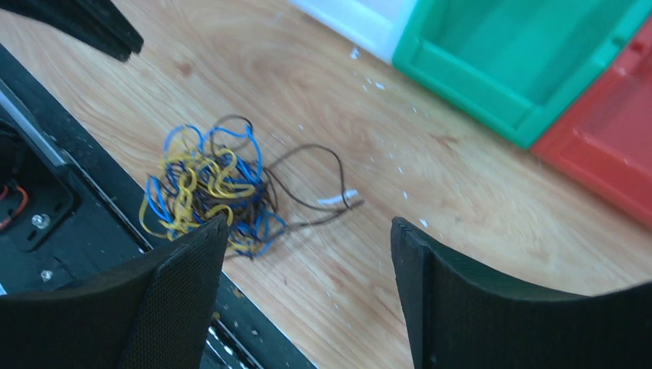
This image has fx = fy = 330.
What is the distance that the fingertips are from the red plastic bin located at 596,144?
The red plastic bin located at 596,144 is 0.192 m away.

If I wanted my jaws lined up with the small white scrap located at 324,201, how far would I slide sideways?
Close to 0.007 m right.

How far is the white plastic bin located at 370,21 beyond where the jaws currently end, along the gripper axis?
Still 0.186 m.

left or right to line up w/ the white plastic bin located at 370,21?
Right, that's it.

What is the distance between the camera and the small white scrap located at 324,201?
Estimated at 0.277 m.

